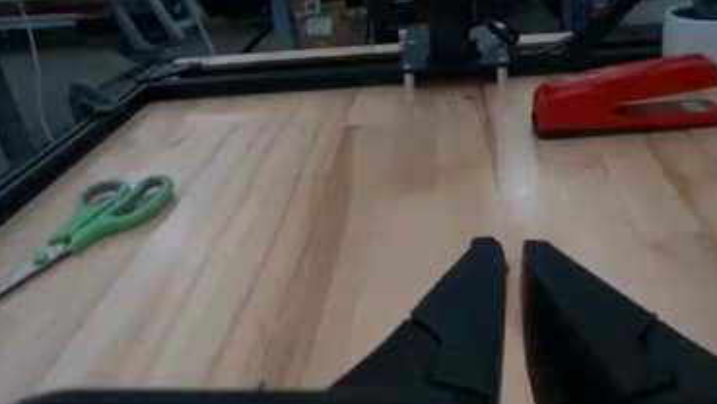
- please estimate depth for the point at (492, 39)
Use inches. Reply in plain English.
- The point at (492, 39) is at a depth of 28.0 inches.
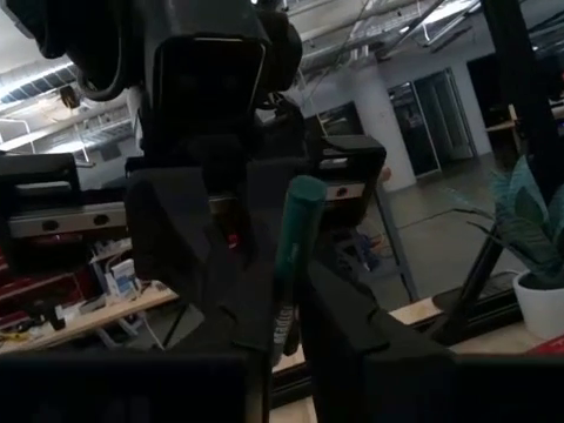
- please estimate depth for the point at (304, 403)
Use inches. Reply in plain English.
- The point at (304, 403) is at a depth of 22.6 inches.
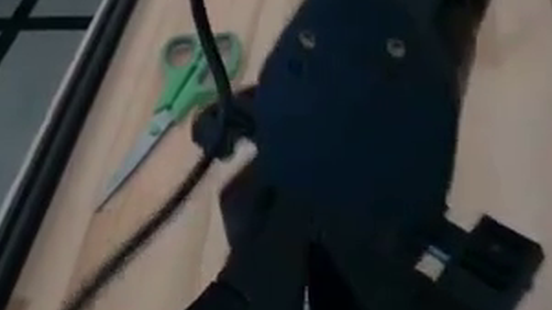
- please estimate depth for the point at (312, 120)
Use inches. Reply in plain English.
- The point at (312, 120) is at a depth of 6.8 inches.
